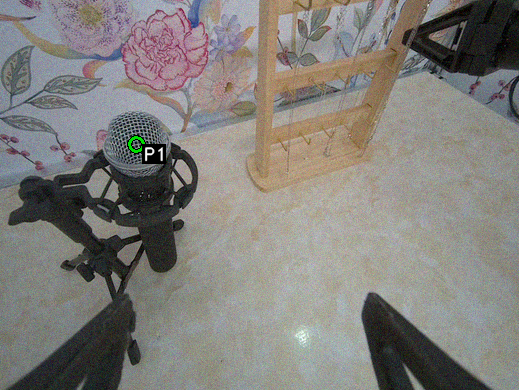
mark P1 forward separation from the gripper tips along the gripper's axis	11 cm
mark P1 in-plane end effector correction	left 9 cm and up 3 cm
